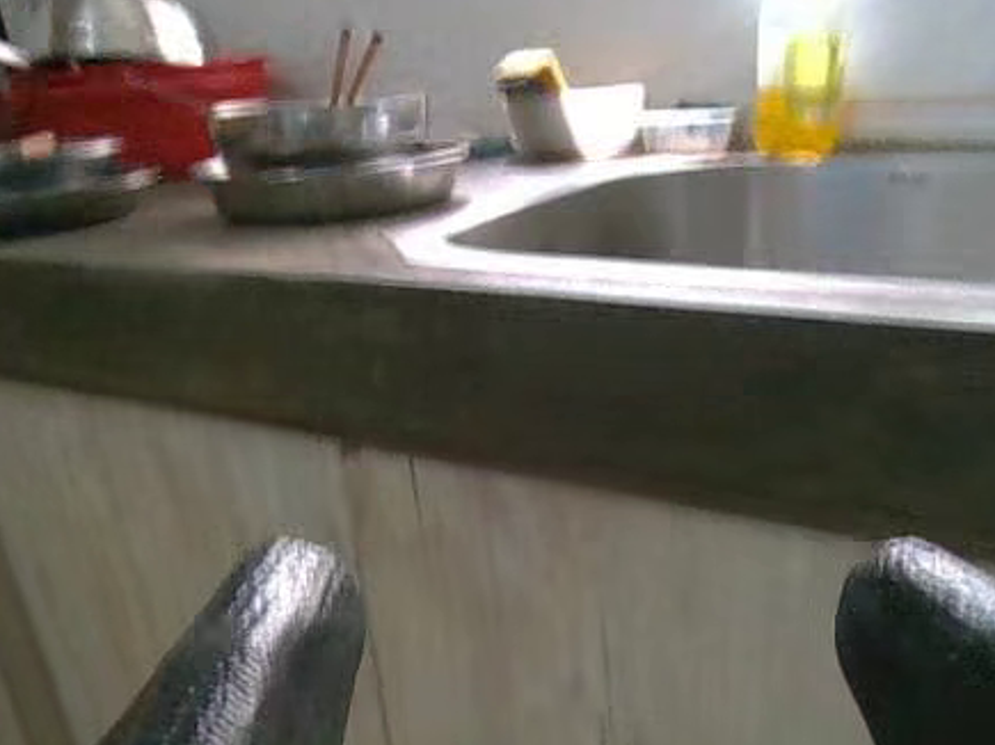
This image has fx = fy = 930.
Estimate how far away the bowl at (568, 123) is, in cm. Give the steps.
True size ≈ 11.4 cm
Endpoints: (510, 127), (640, 119)
Size in pixels = √((640 - 510)² + (127 - 119)²) = 130 px
Distance = focal length × true size / size in pixels = 930 × 11.4 / 130 = 81.6 cm
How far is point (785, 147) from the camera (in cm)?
75.6
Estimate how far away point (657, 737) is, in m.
0.445
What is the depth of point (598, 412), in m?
0.366
